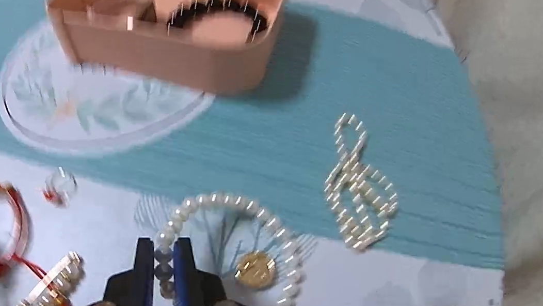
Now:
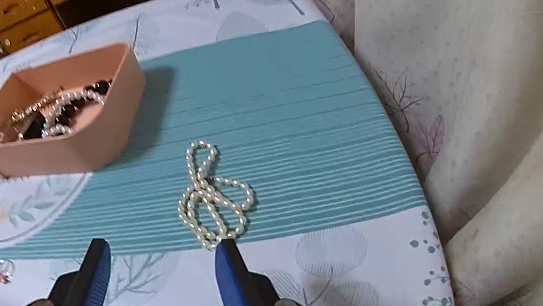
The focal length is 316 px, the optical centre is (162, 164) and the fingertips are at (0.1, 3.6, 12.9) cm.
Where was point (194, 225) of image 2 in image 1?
[337, 212]
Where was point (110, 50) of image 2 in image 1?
out of view
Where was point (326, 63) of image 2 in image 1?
[459, 95]
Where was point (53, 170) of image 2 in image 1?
[158, 75]
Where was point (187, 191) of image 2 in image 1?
[334, 169]
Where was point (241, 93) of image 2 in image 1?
[387, 83]
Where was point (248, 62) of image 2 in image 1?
[392, 54]
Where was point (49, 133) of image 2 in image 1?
[165, 31]
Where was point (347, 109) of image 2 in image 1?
[473, 149]
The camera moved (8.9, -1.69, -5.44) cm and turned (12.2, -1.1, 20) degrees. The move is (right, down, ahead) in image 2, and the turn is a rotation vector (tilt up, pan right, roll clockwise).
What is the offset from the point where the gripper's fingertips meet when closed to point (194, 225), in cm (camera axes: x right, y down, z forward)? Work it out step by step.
Match in image 1: (337, 212)
Lens distortion: too large to triangulate
Depth by eye ≈ 20.3 cm
Right of the camera = (x - centre x) · depth / focal length = (194 - 162) · 20.3 / 316 = 2.1 cm
Down from the camera = (y - centre y) · depth / focal length = (225 - 164) · 20.3 / 316 = 3.9 cm
From the fingertips = (right, down, depth) - fingertips = (2.1, 3.9, 20.3) - (0.1, 3.6, 12.9) = (2.0, 0.3, 7.4) cm
Would closing now pinch that exact spot? no
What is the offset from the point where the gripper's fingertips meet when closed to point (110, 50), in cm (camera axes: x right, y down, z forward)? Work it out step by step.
Match in image 1: out of view, so can't triangulate
Depth by eye ≈ 30.9 cm
Right of the camera ≈ -5.4 cm
Down from the camera ≈ -11.7 cm
From the fingertips = (right, down, depth) - fingertips = (-5.4, -11.7, 30.9) - (0.1, 3.6, 12.9) = (-5.5, -15.3, 18.0) cm
Would closing now pinch that exact spot? no
